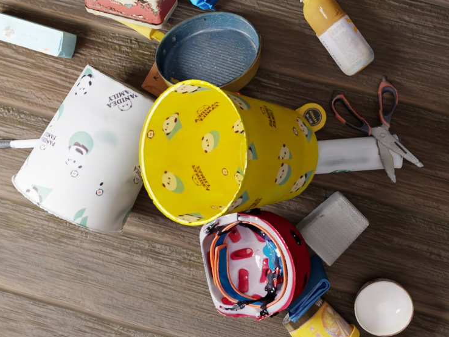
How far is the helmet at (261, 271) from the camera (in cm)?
105.9
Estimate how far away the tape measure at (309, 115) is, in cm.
109.7
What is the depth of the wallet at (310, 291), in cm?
108.6
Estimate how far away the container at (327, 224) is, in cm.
109.1
